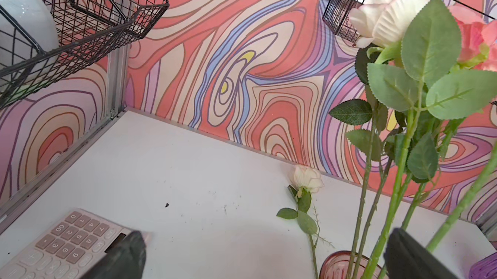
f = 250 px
Question: Pulling the calculator toward the side edge of the photo it's closest to: right or left?
Answer: left

Question: If you cut the photo in half but wanted to keep the calculator, which half would you keep, right or left?
Answer: left

